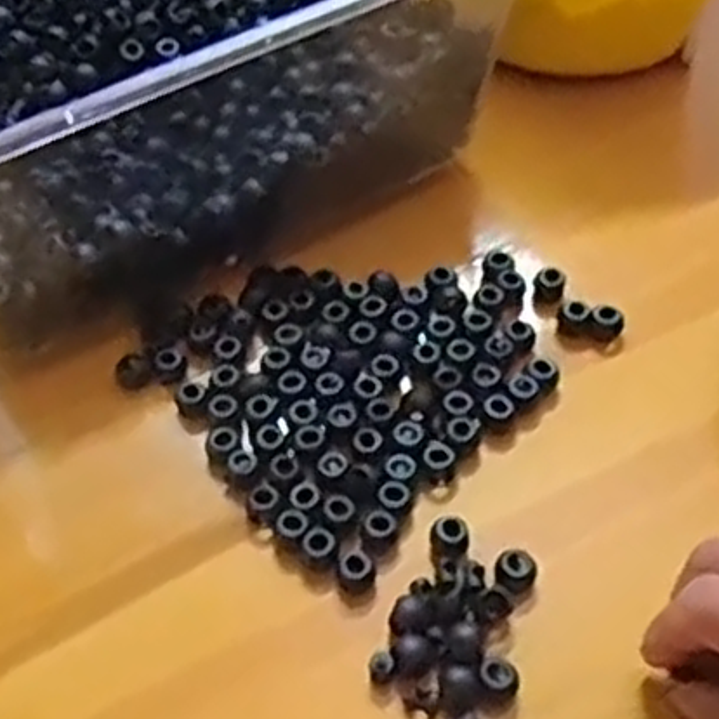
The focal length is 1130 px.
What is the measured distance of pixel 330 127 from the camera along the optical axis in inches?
20.15

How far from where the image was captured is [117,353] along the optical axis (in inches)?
20.09

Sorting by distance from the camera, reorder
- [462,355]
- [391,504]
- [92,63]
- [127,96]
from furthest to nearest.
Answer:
[92,63], [462,355], [391,504], [127,96]

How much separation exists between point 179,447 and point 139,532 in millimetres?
41

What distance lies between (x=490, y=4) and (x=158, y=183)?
0.601 feet

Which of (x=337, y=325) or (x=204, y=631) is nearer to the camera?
(x=204, y=631)

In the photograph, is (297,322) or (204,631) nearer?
(204,631)

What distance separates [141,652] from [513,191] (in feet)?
1.025

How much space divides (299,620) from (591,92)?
345mm

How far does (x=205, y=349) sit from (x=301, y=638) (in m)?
0.137

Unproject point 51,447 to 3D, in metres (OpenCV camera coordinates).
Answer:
(-0.135, 0.038, 0.485)

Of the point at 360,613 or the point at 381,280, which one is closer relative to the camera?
the point at 360,613

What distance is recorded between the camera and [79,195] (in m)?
0.501

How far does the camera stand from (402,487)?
44.9 centimetres

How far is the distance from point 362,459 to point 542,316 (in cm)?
12.1

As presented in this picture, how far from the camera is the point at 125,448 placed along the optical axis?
481mm

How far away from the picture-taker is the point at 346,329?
502 millimetres

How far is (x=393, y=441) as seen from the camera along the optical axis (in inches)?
18.31

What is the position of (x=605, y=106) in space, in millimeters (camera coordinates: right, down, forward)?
(135, -139, 629)

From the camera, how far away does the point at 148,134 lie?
1.832 ft

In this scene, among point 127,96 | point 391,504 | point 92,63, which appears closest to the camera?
point 127,96

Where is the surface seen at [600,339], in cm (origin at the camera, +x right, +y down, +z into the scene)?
(10.6, -0.9, 50.7)

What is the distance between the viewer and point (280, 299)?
1.692 feet
